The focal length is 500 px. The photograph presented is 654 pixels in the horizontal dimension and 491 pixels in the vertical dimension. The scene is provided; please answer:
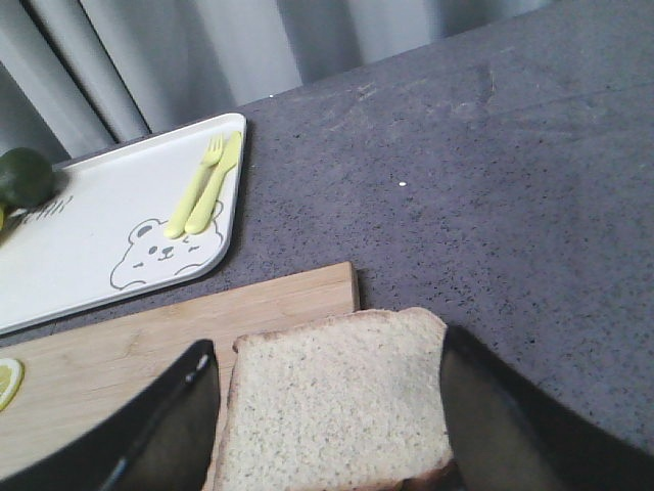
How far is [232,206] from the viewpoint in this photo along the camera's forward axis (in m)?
0.47

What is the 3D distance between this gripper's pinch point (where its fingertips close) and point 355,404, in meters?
0.17

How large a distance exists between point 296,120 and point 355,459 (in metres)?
0.41

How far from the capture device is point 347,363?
0.29 m

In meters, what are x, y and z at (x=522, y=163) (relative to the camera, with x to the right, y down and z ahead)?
(0.159, -0.056, 0.405)

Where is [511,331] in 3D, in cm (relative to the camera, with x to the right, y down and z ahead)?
(11.3, 5.9, 30.5)

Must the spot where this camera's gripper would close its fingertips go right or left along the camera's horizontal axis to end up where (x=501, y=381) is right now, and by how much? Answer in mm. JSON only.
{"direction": "right", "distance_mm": 28}

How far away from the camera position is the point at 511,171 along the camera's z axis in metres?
0.40

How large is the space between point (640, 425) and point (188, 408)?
247mm

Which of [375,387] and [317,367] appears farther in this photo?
[317,367]

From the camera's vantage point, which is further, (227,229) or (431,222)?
(227,229)

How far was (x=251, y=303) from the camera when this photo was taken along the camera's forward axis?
0.37 metres

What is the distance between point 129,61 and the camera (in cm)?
62.8

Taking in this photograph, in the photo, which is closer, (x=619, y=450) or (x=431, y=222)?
(x=619, y=450)

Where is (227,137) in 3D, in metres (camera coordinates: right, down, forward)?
(-0.113, -0.112, 0.589)

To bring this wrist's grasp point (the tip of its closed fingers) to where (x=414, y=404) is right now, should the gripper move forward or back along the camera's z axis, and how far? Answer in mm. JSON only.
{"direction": "forward", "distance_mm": 143}

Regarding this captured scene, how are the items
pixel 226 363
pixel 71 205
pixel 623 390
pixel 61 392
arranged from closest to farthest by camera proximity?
pixel 623 390, pixel 226 363, pixel 61 392, pixel 71 205

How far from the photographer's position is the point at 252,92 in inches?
27.65

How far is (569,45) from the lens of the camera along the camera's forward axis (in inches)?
19.65

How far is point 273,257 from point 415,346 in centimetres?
17.5

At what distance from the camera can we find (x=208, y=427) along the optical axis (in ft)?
0.33

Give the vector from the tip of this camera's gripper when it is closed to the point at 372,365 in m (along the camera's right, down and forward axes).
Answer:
(0.024, 0.042, 0.167)

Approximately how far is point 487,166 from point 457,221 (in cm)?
6.5

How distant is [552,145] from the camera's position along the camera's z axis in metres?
0.41

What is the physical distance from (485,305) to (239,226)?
0.789 feet

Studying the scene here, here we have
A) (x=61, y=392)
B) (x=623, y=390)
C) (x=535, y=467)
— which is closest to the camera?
(x=535, y=467)

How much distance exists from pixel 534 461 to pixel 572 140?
1.283 feet
